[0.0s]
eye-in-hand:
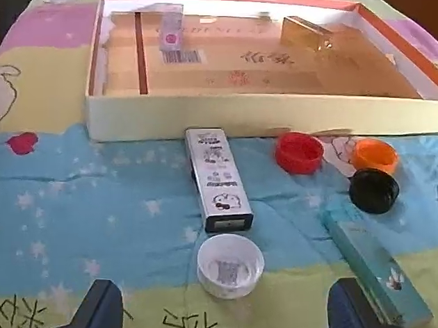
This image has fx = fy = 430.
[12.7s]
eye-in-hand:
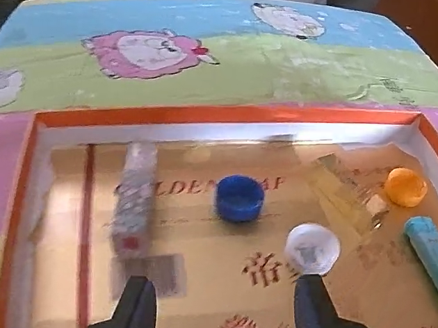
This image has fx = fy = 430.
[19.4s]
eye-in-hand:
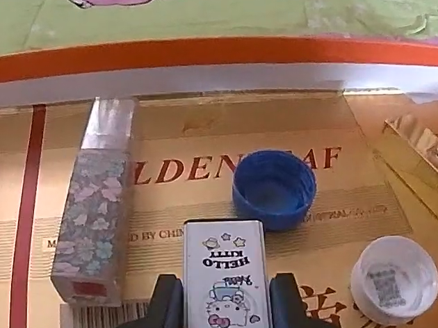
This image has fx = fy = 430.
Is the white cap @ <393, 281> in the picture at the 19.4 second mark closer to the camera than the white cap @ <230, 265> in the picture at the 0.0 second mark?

yep

